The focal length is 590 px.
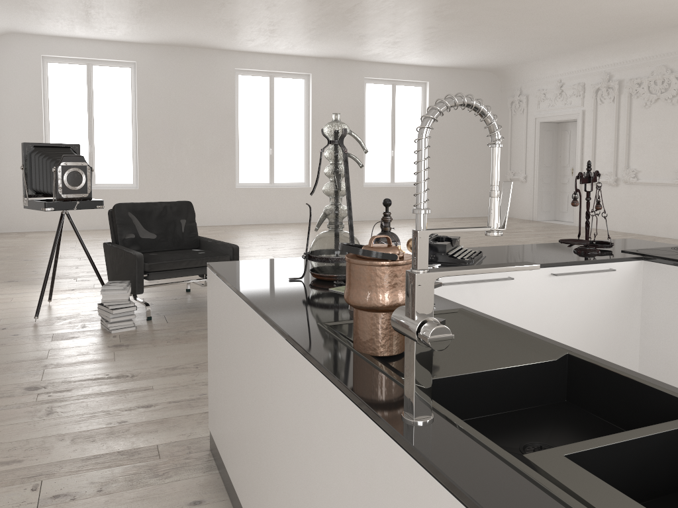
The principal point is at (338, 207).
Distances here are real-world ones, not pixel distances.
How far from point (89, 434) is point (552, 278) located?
7.80ft

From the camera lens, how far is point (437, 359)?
4.53ft

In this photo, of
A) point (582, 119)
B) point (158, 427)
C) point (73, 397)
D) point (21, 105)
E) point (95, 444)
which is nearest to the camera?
point (95, 444)

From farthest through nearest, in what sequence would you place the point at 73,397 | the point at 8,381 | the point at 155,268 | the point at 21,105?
the point at 21,105
the point at 155,268
the point at 8,381
the point at 73,397

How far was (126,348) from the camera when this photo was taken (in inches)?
167

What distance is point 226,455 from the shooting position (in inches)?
92.9

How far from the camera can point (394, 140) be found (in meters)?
14.6

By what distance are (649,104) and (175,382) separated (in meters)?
11.0

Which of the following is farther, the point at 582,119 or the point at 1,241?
the point at 582,119

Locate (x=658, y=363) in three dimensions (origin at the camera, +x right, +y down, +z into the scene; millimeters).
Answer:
(1577, 772, 2889)

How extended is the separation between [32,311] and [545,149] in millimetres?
12228

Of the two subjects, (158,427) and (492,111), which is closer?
(158,427)

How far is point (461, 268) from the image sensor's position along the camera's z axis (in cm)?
106

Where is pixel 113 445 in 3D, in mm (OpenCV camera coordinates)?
(-1071, 1133, 2782)

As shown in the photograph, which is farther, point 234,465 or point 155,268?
point 155,268

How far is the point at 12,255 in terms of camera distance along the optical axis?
8491 mm

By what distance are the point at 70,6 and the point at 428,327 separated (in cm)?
997

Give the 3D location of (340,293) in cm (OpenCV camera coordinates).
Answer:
(1, 30, 206)

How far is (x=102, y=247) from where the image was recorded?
368 inches

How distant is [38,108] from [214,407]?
10.7 meters

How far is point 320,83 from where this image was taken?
13607 mm

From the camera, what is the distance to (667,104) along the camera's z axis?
36.3 ft

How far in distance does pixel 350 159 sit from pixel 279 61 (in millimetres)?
2826
